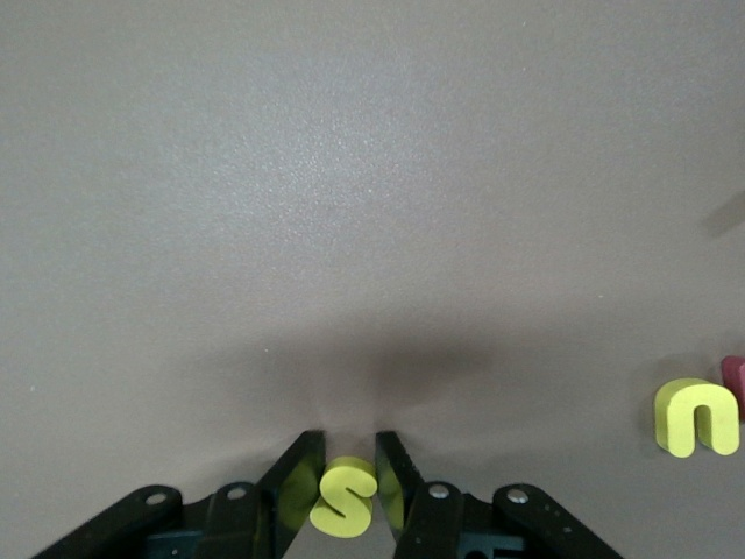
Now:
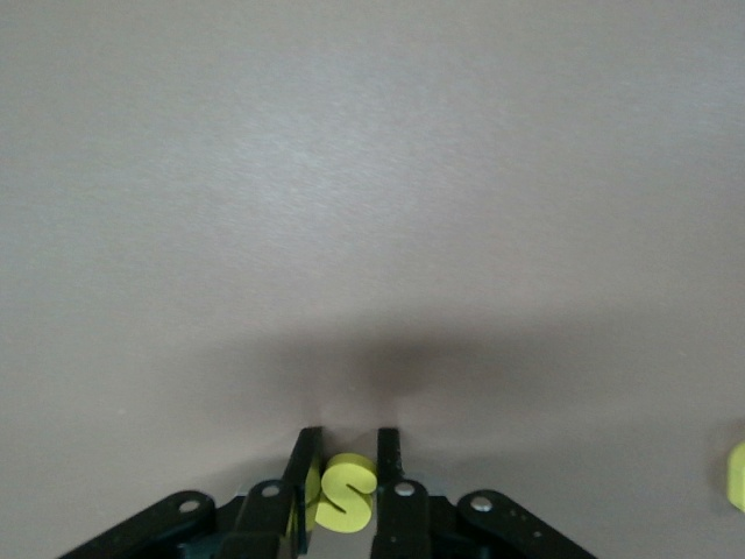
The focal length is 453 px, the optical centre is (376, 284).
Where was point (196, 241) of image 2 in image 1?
[100, 210]
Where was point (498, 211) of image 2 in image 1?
[404, 162]
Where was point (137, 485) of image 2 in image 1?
[55, 463]
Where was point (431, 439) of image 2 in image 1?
[351, 399]
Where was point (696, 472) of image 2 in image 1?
[622, 416]
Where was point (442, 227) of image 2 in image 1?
[349, 181]
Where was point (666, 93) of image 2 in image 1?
[566, 34]
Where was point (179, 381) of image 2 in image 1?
[92, 353]
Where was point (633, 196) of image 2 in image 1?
[541, 139]
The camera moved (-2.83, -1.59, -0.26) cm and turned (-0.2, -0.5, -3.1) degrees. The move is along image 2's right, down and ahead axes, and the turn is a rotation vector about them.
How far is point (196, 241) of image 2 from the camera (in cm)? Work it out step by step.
Match in image 1: (100, 210)
Lens distortion: small
Without the rotation = (100, 210) rotated by (0.2, 0.5, 3.1) degrees = (110, 194)
Parallax in x = 110 - 196 = -86 px
Pixels from centre = 110 - 376 = -266 px
Depth = (focal length * move right - pixels from centre * move ahead) / parallax = (453 * (-2.83) - (-266) * (-0.26)) / (-86) = (-1281.99 - 69.16) / (-86) = -1351.15 / (-86) = 15.7 cm
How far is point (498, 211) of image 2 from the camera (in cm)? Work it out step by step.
Match in image 1: (404, 162)
Lens distortion: small
Without the rotation = (404, 162) rotated by (0.2, 0.5, 3.1) degrees = (415, 162)
Parallax in x = 415 - 498 = -83 px
Pixels from centre = 415 - 376 = 39 px
Depth = (focal length * move right - pixels from centre * move ahead) / parallax = (453 * (-2.83) - 39 * (-0.26)) / (-83) = (-1281.99 - (-10.14)) / (-83) = -1271.85 / (-83) = 15.3 cm
